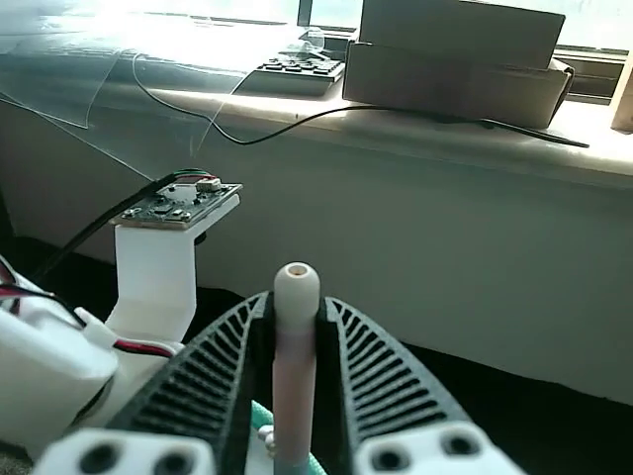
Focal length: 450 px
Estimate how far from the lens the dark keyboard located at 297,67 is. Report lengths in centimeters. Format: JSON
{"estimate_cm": 47.4}
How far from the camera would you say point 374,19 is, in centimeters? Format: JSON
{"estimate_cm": 36.9}
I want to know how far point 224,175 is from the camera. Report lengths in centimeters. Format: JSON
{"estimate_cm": 47.1}
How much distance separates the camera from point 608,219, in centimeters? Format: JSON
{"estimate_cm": 37.0}
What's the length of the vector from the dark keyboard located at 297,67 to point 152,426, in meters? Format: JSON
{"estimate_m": 0.445}
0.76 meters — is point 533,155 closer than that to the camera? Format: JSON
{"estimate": true}
